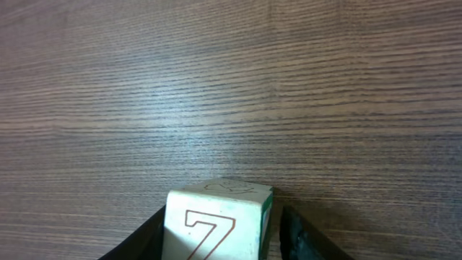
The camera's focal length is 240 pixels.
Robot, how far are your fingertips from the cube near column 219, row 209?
About 1.0 in from the cube near column 219, row 209.
